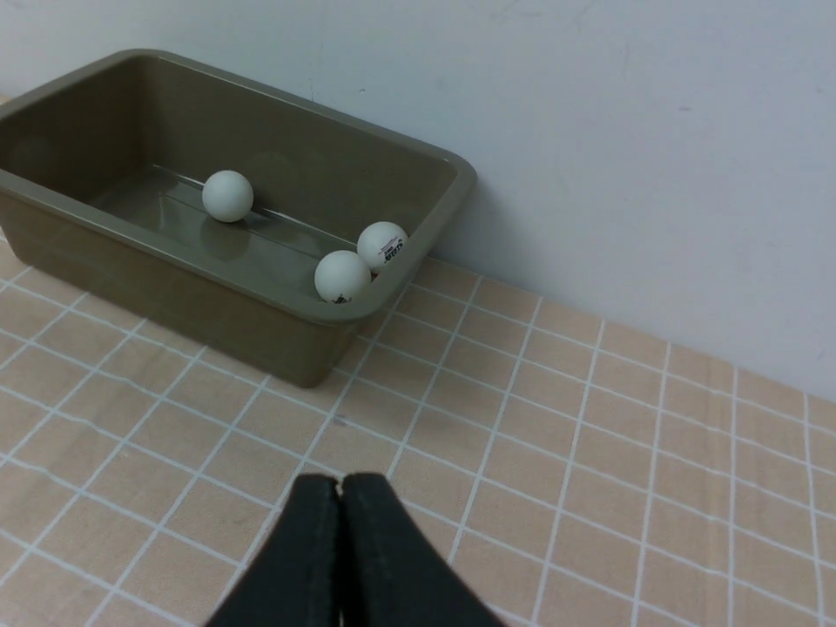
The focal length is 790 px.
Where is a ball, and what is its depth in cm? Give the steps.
Location: (229, 192)
Edges: (227, 171), (227, 222)
Apparent size = 222 - 171 = 51 px
True size ~ 3.9 cm
Depth = focal length * true size / apparent size = 790 * 3.9 / 51 = 60.4 cm
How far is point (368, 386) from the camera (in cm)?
51.6
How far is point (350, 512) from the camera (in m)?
0.10
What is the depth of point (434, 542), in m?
0.43
